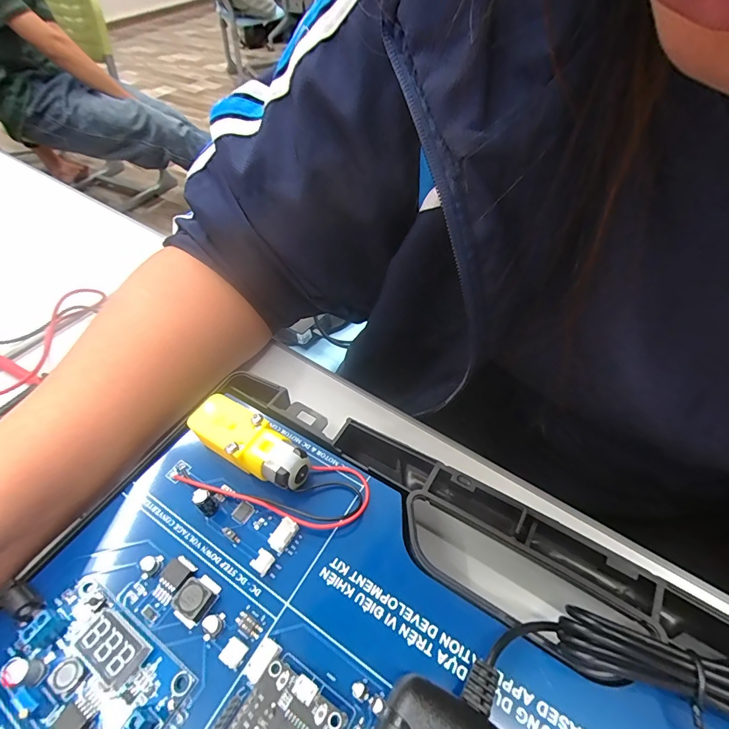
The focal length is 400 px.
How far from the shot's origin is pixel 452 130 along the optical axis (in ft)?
0.49

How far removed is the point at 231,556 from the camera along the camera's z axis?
0.17 metres

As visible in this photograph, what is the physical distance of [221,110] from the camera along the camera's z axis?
0.712 ft

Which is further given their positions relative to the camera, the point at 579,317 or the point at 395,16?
the point at 579,317

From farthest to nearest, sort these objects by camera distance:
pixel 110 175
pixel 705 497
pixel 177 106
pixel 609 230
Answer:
pixel 177 106
pixel 110 175
pixel 705 497
pixel 609 230

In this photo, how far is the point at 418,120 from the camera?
0.16m

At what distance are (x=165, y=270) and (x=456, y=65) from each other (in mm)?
188

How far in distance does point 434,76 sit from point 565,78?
45 mm

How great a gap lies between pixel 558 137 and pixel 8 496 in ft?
0.82

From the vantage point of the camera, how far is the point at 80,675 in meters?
0.14

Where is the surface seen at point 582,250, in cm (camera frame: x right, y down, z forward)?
(9.4, -4.9, 17.1)

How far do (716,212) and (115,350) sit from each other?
0.28m

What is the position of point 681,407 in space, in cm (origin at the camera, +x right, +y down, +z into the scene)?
(16.7, 2.3, 20.9)

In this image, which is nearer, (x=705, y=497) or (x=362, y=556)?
(x=362, y=556)

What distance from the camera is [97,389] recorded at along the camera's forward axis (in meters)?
0.20

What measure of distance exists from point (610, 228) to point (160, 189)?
188.0 centimetres

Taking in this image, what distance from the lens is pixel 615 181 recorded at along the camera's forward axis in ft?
0.50

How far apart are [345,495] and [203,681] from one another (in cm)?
8.6

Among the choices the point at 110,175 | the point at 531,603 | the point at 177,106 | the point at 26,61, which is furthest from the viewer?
the point at 177,106

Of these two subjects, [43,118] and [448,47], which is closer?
[448,47]

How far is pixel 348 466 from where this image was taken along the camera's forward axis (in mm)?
199

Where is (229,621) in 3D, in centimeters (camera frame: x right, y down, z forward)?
(-5.4, 10.2, 15.8)

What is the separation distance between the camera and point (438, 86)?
0.15 metres
